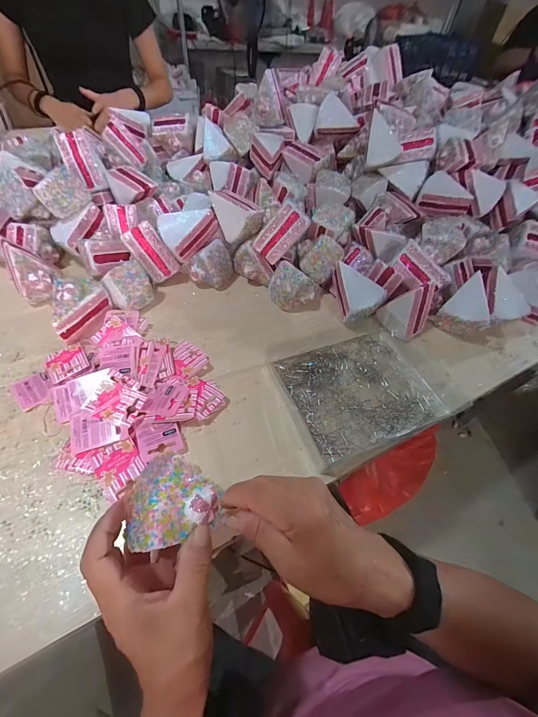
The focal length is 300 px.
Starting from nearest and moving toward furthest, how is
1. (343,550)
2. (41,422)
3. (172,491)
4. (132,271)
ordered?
(343,550) < (172,491) < (41,422) < (132,271)

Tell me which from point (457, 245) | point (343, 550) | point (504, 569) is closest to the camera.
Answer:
point (343, 550)

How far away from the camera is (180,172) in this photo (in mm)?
690

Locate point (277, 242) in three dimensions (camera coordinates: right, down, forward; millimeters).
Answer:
(14, -192, 500)

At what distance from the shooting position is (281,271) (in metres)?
0.489

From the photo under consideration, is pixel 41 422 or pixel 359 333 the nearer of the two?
pixel 41 422

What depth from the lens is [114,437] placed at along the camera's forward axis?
0.346m

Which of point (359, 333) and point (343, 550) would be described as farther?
point (359, 333)

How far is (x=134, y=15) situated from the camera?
1007 millimetres

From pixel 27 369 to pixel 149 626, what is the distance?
36.7cm

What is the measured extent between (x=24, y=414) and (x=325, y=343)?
0.409 meters

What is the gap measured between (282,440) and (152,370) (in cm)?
19.1

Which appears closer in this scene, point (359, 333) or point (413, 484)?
point (359, 333)

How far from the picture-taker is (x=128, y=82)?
43.07 inches

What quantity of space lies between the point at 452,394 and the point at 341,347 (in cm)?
17.5

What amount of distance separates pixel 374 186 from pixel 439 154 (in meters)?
0.144

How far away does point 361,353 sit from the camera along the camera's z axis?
1.544 ft

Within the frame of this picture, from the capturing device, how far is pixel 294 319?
50.4 centimetres

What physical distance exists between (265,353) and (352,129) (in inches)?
22.09

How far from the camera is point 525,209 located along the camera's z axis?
61.9cm

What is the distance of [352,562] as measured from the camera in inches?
7.86

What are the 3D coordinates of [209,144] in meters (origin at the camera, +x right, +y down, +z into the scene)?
(-0.134, -0.485, 0.684)

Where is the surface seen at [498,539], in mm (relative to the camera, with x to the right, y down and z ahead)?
(996, 788, 1316)
